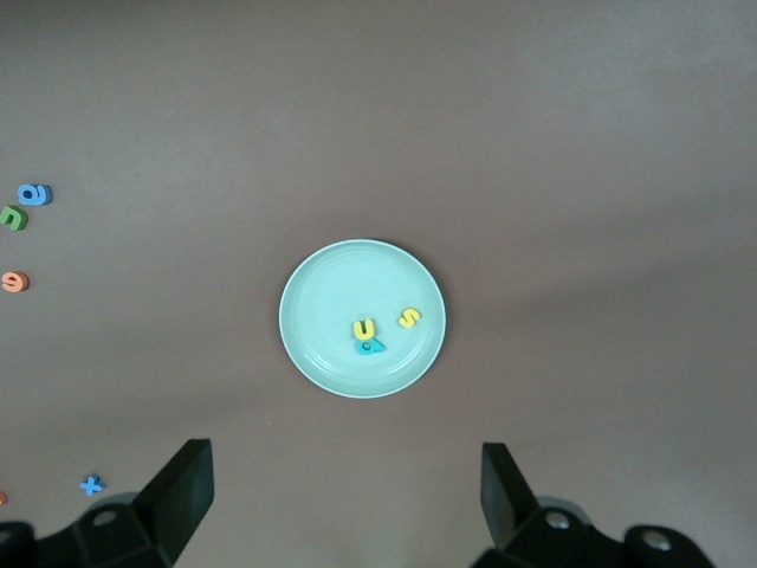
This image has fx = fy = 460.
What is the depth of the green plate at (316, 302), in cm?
54.5
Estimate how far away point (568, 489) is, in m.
0.617
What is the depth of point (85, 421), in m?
0.611
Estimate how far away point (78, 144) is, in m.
0.528
